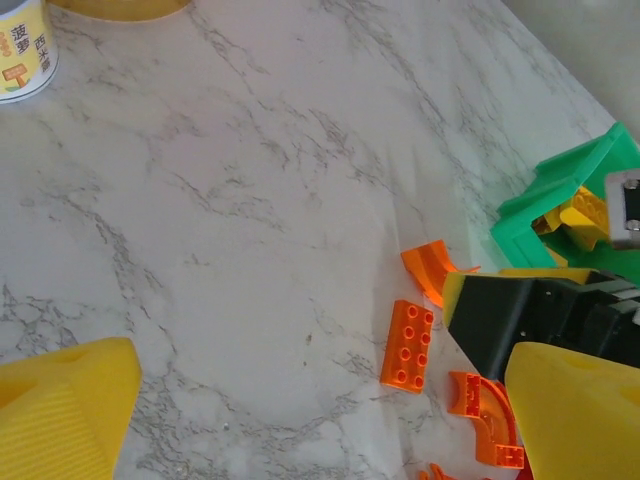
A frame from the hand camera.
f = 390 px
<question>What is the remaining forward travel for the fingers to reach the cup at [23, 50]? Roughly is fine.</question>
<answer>about 15 cm</answer>
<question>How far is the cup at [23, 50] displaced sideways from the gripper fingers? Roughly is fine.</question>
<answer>15 cm left</answer>
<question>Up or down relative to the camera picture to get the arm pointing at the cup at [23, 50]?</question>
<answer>up</answer>
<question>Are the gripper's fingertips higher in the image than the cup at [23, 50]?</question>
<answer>no</answer>
